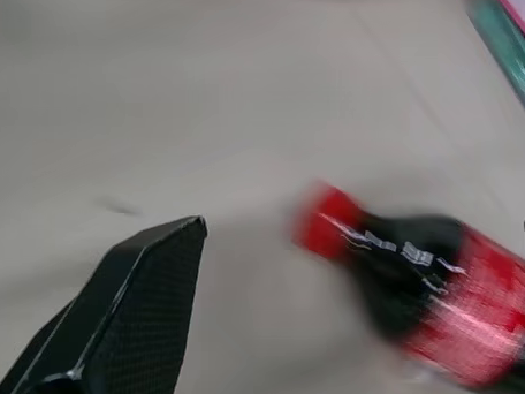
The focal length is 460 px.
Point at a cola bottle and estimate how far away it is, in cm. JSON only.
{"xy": [446, 293], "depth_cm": 17.0}
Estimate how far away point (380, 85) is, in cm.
29.4
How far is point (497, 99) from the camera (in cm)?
34.9
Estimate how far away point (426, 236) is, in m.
0.183
